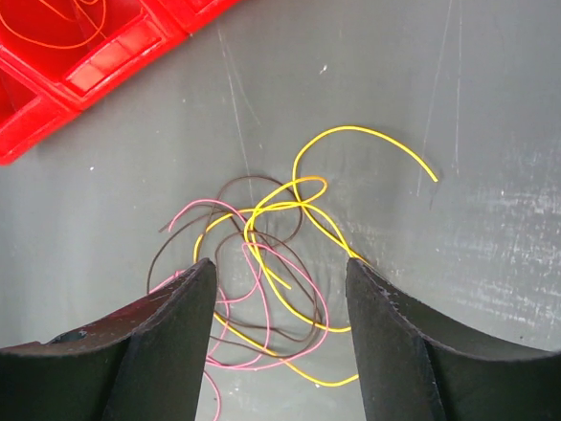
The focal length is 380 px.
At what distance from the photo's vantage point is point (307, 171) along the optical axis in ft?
0.894

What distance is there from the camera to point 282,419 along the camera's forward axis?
1.028 feet

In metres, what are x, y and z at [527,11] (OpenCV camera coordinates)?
(0.139, -0.112, 0.206)

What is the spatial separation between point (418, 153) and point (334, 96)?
0.069 metres

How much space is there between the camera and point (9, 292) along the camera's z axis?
44.2cm

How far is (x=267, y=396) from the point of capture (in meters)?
0.316

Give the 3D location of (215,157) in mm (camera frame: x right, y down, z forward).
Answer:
(-51, -42, 301)

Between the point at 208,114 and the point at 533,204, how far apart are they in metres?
0.234

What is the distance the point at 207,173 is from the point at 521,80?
0.224m

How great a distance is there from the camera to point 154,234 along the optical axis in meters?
0.339

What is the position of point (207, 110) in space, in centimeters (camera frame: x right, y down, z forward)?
(-5.8, -7.9, 29.8)

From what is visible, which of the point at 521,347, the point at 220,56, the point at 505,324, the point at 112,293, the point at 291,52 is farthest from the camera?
the point at 112,293

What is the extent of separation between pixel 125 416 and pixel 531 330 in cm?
24.9

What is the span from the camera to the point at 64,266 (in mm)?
395

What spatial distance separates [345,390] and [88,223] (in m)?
0.283

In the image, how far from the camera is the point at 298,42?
261mm

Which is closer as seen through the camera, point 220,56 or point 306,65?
point 306,65

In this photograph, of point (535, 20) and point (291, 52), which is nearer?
point (535, 20)

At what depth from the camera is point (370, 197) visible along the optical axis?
25.7 cm

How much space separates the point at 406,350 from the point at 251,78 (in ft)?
0.801

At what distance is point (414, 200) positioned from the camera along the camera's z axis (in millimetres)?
245

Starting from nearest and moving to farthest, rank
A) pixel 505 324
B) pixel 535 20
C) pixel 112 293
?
pixel 535 20 < pixel 505 324 < pixel 112 293

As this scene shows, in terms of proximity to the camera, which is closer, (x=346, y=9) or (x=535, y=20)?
(x=535, y=20)
